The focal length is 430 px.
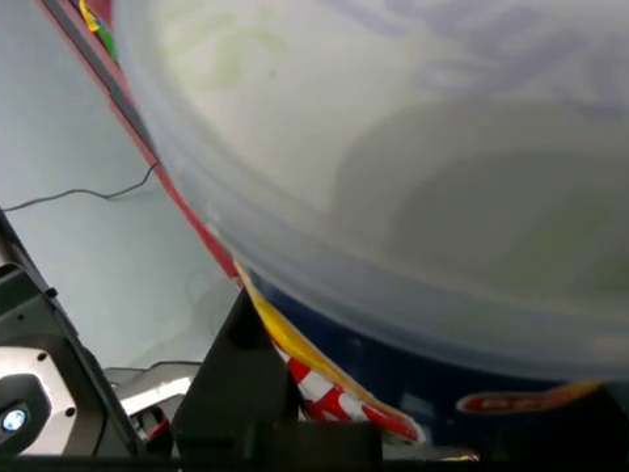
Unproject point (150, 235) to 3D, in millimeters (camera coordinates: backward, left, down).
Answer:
(-1288, 479, -1)

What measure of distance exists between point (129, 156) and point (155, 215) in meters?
0.238

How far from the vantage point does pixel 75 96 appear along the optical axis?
60.28 inches

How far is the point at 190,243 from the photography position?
1.257 metres

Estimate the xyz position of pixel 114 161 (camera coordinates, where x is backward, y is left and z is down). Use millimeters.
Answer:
(-1397, 630, -234)

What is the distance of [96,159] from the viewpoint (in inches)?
55.60

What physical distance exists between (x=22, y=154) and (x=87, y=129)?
0.220 meters

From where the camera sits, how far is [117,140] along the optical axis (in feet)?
4.686

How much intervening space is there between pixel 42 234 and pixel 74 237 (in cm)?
11.1

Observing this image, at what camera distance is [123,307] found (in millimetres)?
1214

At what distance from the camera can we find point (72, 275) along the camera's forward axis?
4.199ft

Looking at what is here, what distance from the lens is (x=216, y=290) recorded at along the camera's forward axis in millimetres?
1191

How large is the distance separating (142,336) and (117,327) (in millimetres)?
78

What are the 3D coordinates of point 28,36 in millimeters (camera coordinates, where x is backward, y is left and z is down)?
(-1683, 1078, -755)

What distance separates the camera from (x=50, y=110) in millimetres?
1520

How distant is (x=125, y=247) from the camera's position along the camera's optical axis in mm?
1287
